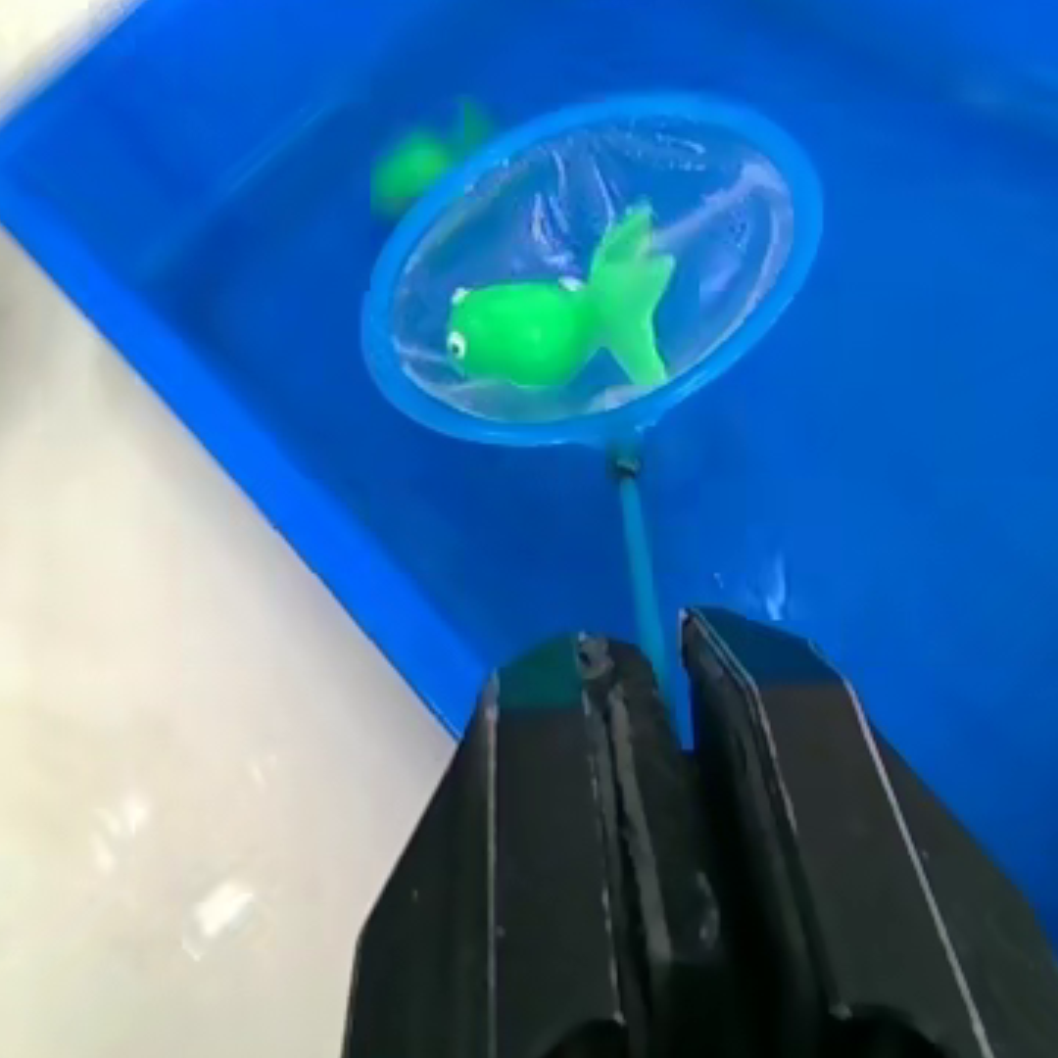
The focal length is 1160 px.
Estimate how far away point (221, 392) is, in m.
0.225
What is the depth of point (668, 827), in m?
0.068
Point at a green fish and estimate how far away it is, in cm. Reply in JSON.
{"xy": [551, 318], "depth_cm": 19.3}
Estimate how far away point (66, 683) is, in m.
0.311
